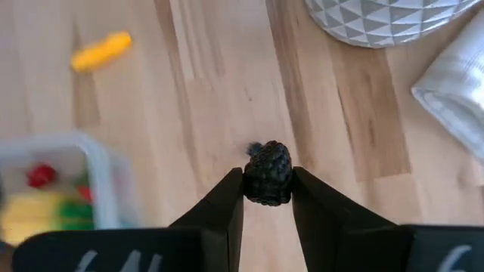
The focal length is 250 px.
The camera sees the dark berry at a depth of 10 cm.
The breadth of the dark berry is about 2 cm.
